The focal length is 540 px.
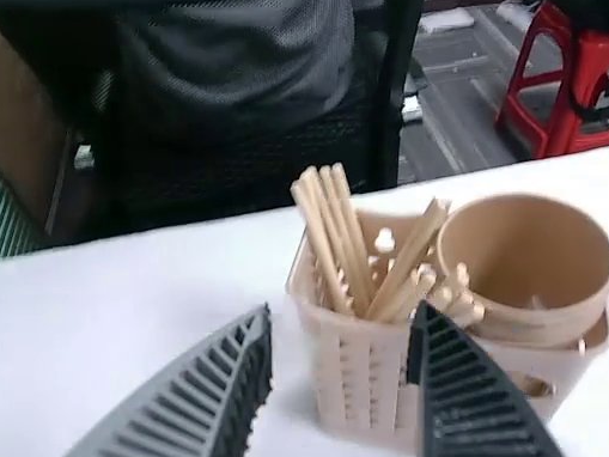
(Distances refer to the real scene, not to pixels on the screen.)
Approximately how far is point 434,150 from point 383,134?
96.7cm

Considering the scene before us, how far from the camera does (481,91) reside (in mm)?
1941

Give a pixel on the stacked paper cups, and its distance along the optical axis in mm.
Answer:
(529, 260), 286 mm

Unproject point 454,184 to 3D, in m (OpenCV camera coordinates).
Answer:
(0.147, -0.043, 0.533)

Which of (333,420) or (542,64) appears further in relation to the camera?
(542,64)

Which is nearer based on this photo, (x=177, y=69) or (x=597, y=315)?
(x=597, y=315)

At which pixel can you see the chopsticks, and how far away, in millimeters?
[332,231], 294 millimeters

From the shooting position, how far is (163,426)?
0.296 feet

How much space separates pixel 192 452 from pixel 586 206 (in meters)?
0.498

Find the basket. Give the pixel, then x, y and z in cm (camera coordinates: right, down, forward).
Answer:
(338, 385), at (1.9, 8.7, 30.1)

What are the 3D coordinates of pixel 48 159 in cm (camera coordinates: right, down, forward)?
(-65.8, -17.7, 138.7)

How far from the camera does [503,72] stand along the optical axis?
201.2 cm

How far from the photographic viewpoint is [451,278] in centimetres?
23.7

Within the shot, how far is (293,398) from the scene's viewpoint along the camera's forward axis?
39.4 cm

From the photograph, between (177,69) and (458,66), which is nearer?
(177,69)

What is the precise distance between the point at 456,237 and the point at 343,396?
11.3 centimetres

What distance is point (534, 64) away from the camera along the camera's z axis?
1885 millimetres

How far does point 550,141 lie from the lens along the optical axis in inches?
61.97

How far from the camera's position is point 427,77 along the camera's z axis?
2036 mm

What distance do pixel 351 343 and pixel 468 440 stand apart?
17.7 cm
